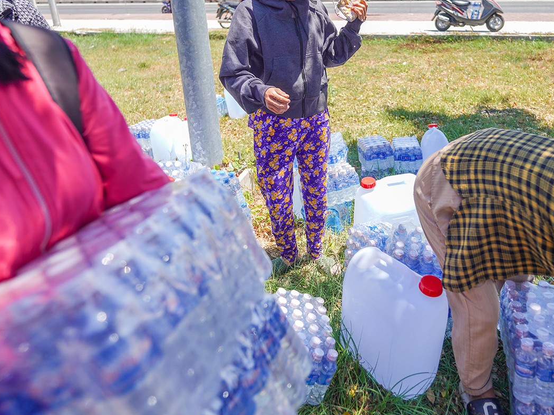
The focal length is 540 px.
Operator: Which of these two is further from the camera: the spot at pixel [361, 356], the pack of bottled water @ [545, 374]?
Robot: the spot at pixel [361, 356]
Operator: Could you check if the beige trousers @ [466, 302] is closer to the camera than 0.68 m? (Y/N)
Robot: N
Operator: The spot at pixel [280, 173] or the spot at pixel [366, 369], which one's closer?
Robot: the spot at pixel [366, 369]
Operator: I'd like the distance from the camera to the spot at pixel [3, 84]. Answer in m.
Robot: 0.83 m
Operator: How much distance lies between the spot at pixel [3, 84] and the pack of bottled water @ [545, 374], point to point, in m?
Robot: 1.41 m
